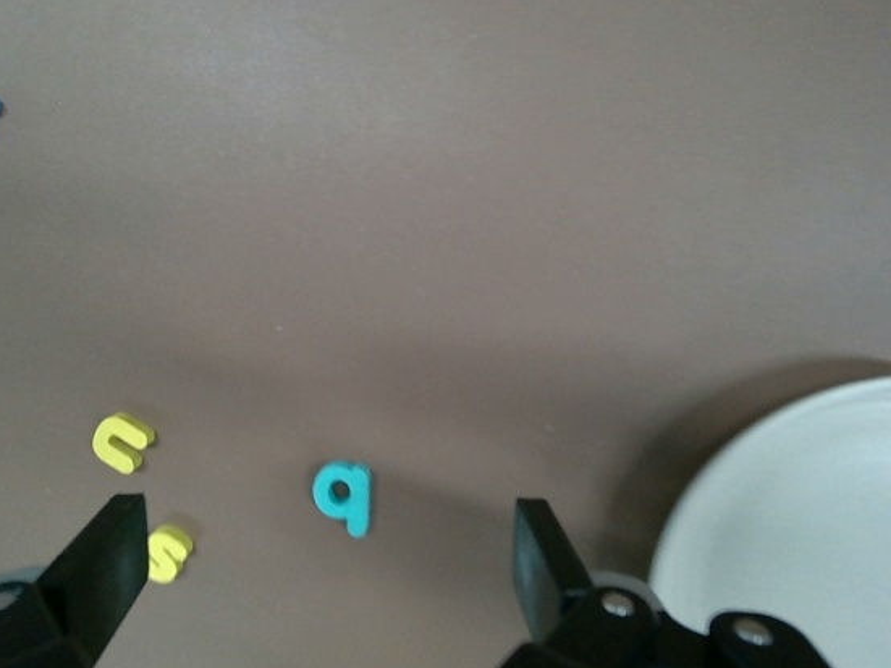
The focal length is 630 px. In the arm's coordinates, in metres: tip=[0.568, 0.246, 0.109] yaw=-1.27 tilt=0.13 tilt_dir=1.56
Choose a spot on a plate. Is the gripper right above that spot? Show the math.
Plate: pixel (778, 532)
Spot straight below the gripper: (384, 398)
Gap right in the image ≈ 0.165 m
Gap up in the image ≈ -0.054 m
Image right, in the arm's axes = (cos(yaw), sin(yaw)) = (cos(-1.27), sin(-1.27)) = (0.296, -0.955)
Image up, in the arm's axes = (-sin(yaw), cos(yaw)) = (0.955, 0.296)
Move = gap right × image right + gap up × image up = 0.165 × (0.296, -0.955) + (-0.054) × (0.955, 0.296) = (-0.003, -0.174) m
Goal = tip + move = (0.568, 0.246) + (-0.003, -0.174) = (0.565, 0.072) m
Distance to move = √((-0.003)² + (-0.174)²) = 0.174 m
Lined up (within 0.02 m)? 0.174 ≥ 0.02, so no
